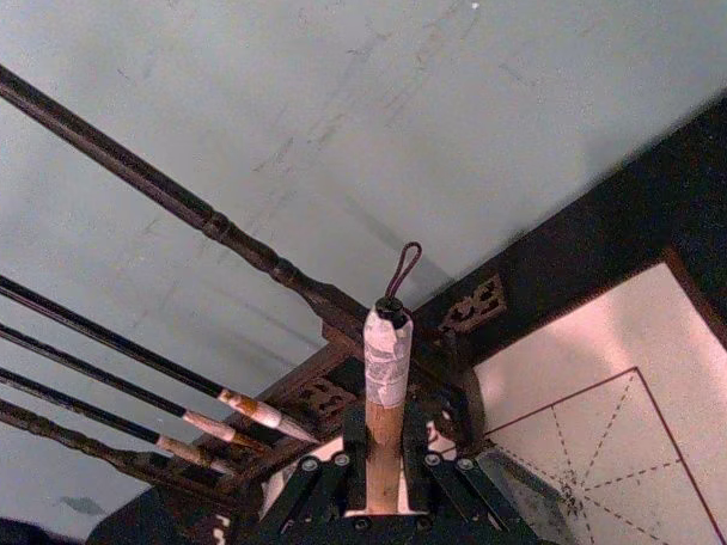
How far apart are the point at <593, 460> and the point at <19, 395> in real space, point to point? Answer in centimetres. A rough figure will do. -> 61 centimetres
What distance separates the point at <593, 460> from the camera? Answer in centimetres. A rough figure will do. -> Roughly 24 centimetres from the viewpoint.
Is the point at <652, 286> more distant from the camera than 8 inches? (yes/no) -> Yes.
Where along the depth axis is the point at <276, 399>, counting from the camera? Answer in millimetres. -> Maybe 311 millimetres.
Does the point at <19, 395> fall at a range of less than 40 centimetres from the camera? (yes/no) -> No.
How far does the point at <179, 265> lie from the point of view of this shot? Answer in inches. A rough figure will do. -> 16 inches from the camera.
